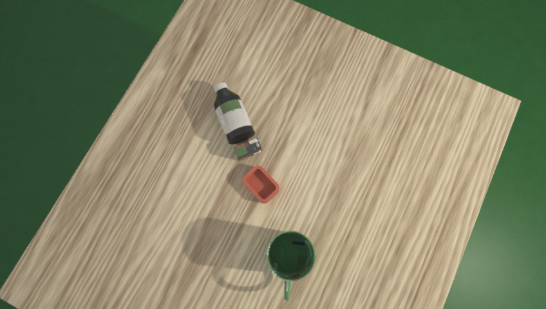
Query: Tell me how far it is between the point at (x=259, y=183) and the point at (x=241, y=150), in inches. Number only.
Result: 3.3
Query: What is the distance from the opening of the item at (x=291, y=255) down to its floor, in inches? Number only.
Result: 4.1
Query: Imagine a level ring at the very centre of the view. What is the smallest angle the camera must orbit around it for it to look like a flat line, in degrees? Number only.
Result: 77
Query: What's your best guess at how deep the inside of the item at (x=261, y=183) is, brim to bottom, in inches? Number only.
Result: 0.7
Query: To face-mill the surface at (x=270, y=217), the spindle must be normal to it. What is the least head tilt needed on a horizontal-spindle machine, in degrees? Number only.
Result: 90
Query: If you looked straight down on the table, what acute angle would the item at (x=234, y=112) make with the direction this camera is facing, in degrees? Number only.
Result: 22
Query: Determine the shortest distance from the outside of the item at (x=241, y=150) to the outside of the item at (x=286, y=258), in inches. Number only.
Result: 7.3
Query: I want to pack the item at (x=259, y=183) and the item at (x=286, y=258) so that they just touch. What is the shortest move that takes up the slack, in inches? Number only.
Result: 2.9
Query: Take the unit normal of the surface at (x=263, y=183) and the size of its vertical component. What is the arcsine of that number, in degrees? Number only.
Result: 90
